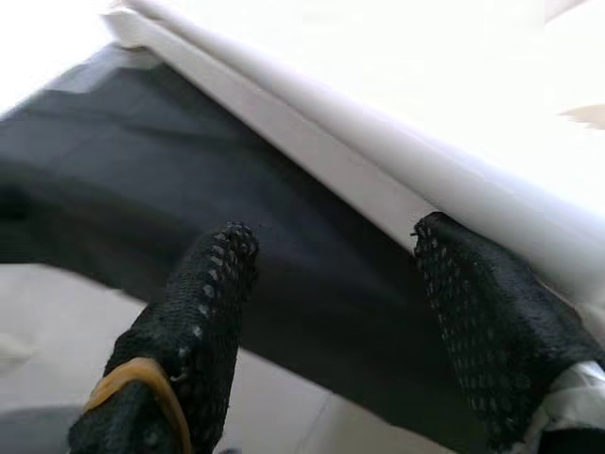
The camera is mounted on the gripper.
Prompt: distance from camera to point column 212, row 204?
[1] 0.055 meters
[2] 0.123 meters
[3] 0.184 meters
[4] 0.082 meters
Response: [3] 0.184 meters

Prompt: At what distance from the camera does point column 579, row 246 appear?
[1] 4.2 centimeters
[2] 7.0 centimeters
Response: [2] 7.0 centimeters

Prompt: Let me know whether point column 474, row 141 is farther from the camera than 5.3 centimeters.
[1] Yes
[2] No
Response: [1] Yes

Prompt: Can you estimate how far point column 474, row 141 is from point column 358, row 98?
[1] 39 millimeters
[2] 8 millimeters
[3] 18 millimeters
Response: [1] 39 millimeters

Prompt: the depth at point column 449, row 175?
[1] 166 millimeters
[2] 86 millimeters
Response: [2] 86 millimeters

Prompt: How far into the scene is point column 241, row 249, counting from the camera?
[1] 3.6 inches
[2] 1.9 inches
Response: [1] 3.6 inches

